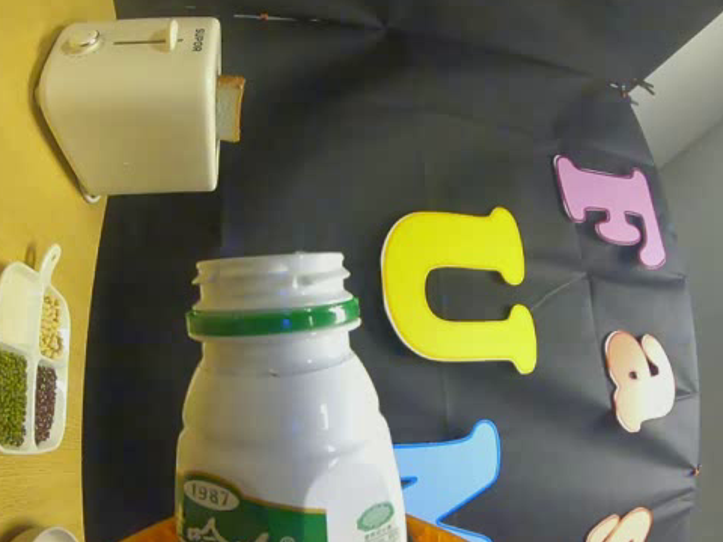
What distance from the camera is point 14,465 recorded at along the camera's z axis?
36.9cm

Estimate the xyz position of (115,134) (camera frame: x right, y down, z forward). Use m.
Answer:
(-0.349, -0.239, 0.633)

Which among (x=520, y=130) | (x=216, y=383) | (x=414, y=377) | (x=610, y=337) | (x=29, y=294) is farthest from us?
(x=520, y=130)

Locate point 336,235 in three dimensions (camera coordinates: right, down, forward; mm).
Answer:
(-47, -80, 956)

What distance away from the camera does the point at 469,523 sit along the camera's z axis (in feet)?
2.500

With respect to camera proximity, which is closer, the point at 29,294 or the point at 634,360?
the point at 29,294

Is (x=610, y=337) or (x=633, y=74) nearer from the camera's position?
(x=610, y=337)

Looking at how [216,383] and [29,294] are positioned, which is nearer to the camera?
[216,383]

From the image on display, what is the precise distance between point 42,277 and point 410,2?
1187 millimetres

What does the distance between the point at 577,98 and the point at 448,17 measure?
551 mm

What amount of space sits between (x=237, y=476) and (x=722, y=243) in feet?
8.707

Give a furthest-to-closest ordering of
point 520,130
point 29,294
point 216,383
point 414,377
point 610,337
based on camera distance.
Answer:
1. point 520,130
2. point 610,337
3. point 414,377
4. point 29,294
5. point 216,383

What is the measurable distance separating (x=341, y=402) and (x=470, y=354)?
85.3 cm

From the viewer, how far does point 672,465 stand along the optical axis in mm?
934

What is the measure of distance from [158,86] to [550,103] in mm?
1211

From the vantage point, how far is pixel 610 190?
129.3 cm

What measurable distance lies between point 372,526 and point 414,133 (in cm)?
114.4

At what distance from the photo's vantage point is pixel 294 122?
105.6cm

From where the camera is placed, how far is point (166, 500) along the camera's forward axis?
665 millimetres

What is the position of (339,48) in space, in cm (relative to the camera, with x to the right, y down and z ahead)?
(-4.0, -68.8, 120.5)

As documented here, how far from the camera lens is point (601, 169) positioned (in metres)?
1.324

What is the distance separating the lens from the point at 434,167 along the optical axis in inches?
43.63

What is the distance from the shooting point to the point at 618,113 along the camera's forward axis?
1.514 m
